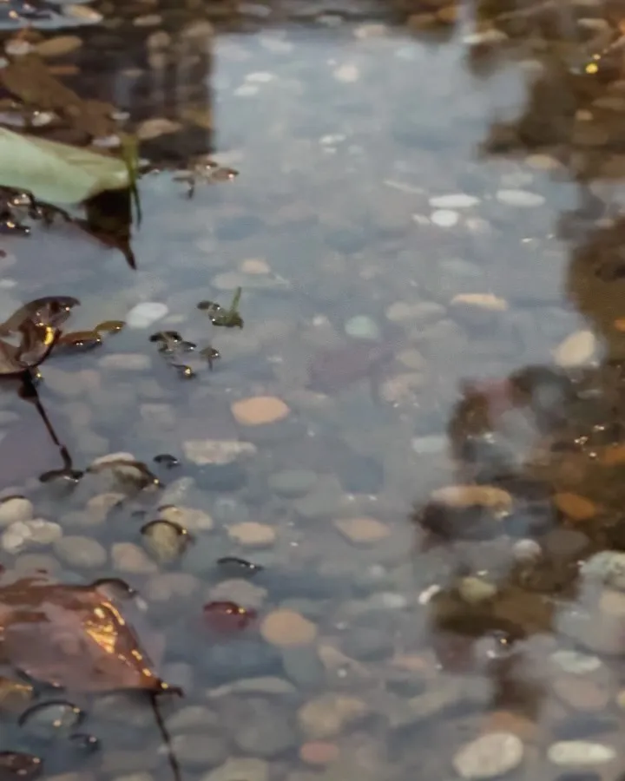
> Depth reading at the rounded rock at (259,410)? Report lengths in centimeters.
approximately 64.9cm
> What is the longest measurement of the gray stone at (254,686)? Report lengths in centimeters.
approximately 3.0cm
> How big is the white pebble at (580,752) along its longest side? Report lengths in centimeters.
approximately 2.3cm
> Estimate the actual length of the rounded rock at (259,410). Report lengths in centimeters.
approximately 2.4cm
